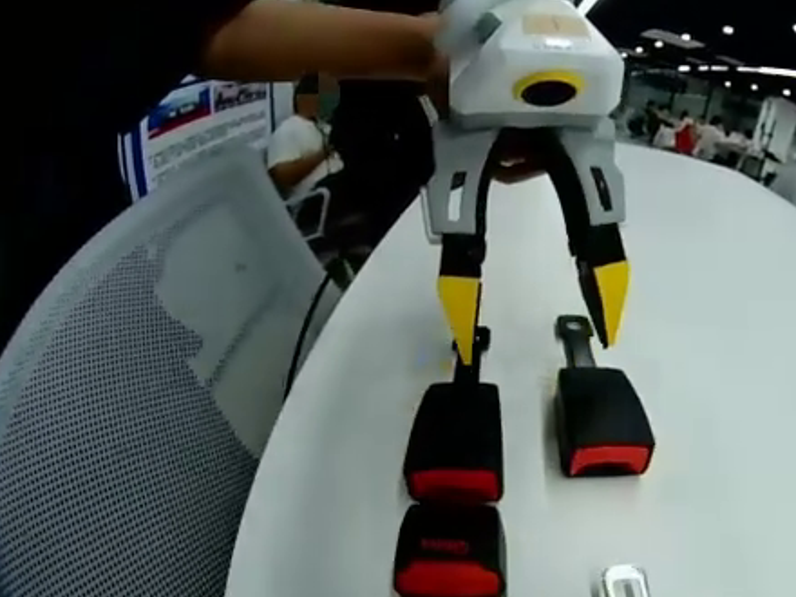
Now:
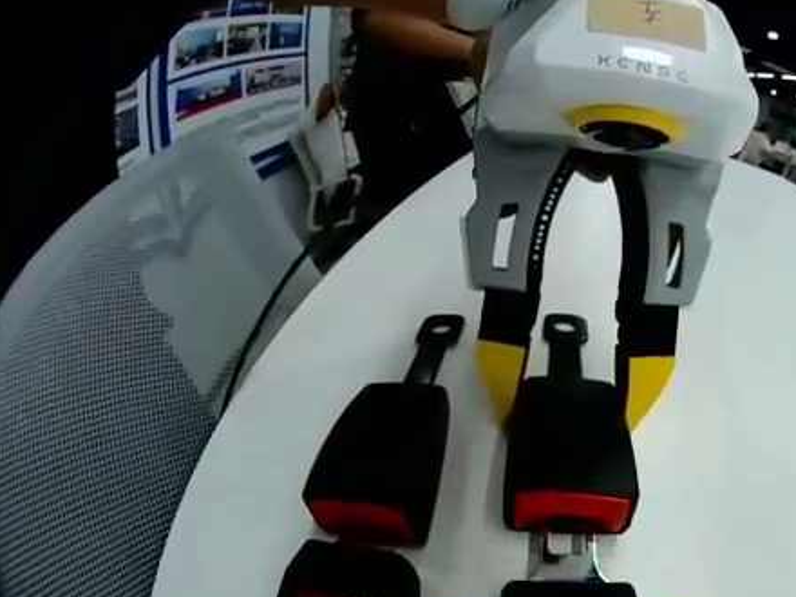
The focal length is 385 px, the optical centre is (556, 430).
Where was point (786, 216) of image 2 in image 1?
[742, 211]
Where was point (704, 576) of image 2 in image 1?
[707, 503]
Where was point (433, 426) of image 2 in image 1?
[498, 408]
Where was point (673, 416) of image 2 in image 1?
[667, 392]
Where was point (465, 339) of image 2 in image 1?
[493, 344]
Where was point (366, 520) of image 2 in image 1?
[461, 482]
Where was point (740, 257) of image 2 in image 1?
[704, 257]
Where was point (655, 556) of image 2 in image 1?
[670, 491]
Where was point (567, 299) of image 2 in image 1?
[568, 305]
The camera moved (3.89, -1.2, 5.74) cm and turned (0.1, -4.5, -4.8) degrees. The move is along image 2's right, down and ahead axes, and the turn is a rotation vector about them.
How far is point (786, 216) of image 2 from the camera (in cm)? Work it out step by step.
In image 1: (742, 211)
Lens distortion: too large to triangulate
Depth ≈ 57.9 cm
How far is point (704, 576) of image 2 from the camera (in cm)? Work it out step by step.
In image 1: (707, 503)
Lens distortion: too large to triangulate
Depth ≈ 15.7 cm
